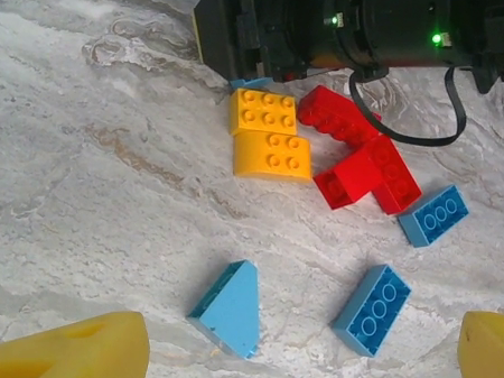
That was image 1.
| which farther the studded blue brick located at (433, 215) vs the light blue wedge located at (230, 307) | studded blue brick |
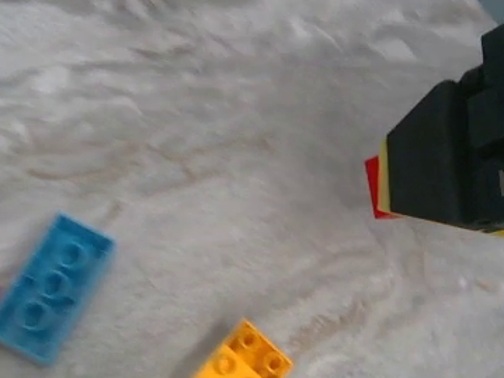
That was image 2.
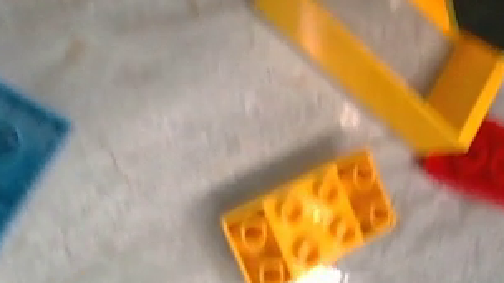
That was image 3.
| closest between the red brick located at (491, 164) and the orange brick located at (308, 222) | orange brick |
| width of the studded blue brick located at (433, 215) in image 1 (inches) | 1.4 |
